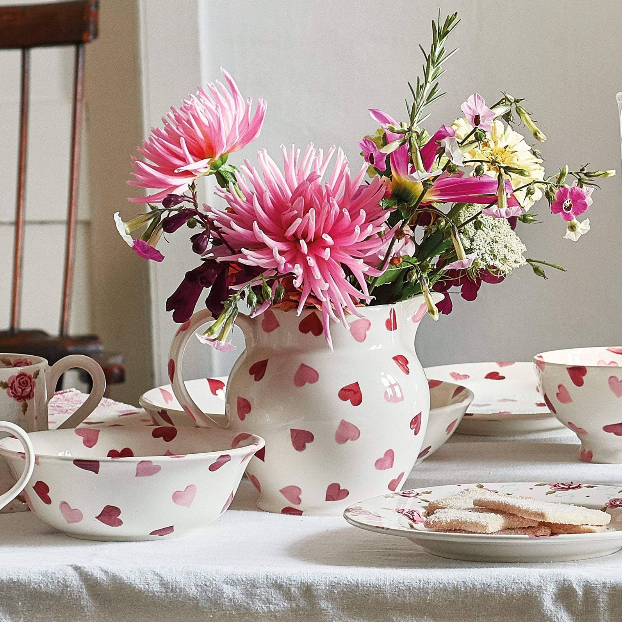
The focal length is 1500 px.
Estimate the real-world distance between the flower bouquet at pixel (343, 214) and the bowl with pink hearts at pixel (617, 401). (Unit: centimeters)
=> ~29.4 centimeters
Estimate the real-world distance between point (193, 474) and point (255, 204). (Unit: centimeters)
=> ~17.3 centimeters
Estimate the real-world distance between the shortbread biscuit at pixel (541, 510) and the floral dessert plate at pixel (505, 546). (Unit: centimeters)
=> ~4.0 centimeters
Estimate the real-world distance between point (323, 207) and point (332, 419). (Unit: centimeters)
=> ~14.8 centimeters
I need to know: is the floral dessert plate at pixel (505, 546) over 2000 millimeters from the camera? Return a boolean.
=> false
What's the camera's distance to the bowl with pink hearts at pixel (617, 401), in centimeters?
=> I'd say 110.9 centimeters.
